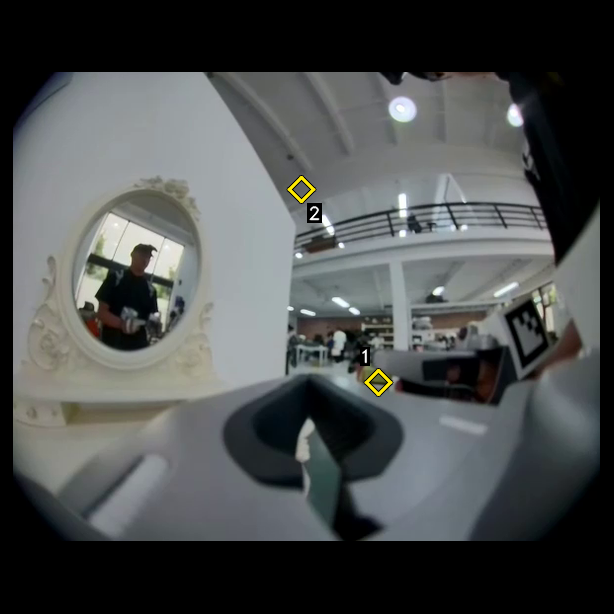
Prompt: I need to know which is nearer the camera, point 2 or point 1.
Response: Point 1

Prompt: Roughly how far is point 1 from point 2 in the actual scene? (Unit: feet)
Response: 18.9 ft

